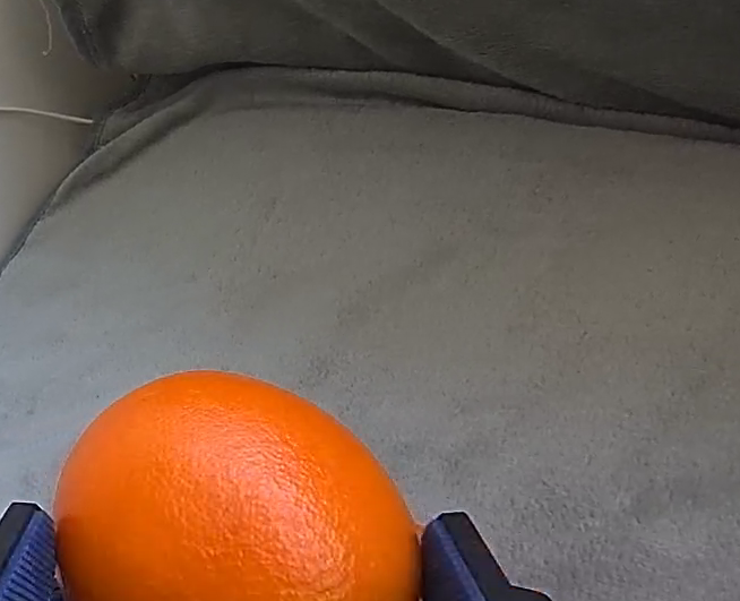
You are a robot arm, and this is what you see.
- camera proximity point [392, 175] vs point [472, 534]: Point [472, 534]
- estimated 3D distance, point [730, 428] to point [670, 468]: 22 millimetres
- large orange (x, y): [239, 546]
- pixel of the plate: Can't see any plate
